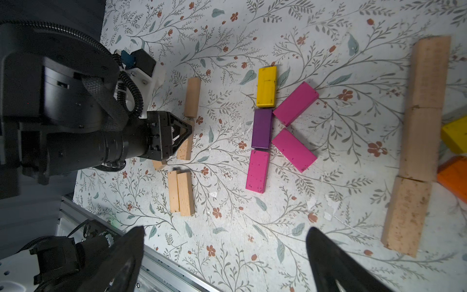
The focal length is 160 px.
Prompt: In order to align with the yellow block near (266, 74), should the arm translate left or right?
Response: right

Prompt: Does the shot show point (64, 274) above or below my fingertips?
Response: below

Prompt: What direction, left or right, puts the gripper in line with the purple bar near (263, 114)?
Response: right

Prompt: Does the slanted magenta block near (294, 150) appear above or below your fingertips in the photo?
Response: above

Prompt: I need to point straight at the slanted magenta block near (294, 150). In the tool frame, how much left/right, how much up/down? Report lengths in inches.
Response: right: 4, down: 1

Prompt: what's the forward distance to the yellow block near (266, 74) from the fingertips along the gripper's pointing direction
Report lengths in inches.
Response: 9

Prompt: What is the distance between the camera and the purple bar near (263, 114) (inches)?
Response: 10

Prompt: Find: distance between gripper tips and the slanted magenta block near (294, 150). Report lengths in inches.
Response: 7

